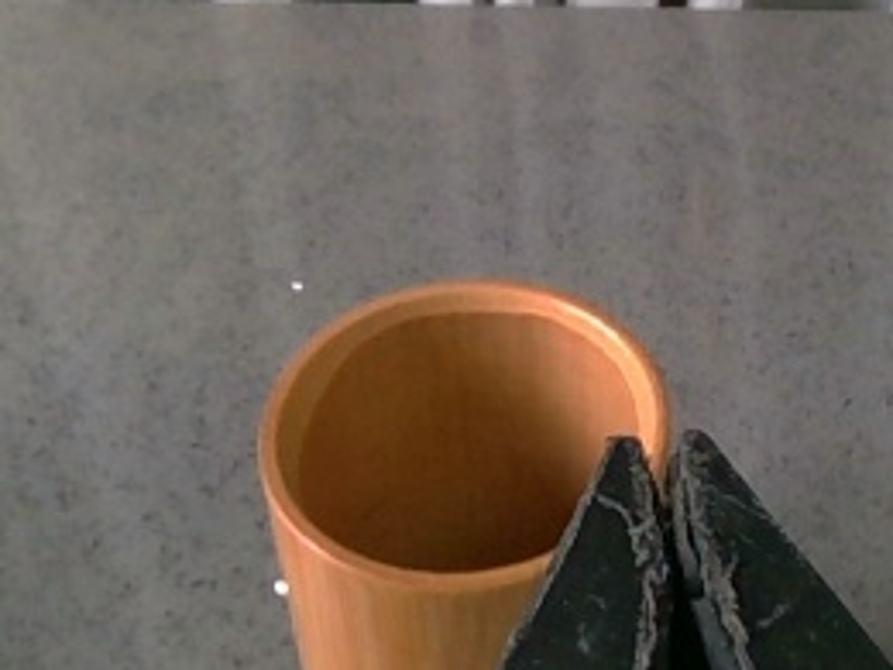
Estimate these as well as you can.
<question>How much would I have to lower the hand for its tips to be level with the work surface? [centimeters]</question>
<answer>25.2</answer>
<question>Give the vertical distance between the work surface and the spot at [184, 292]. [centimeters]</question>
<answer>0.0</answer>
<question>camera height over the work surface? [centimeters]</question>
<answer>33.0</answer>
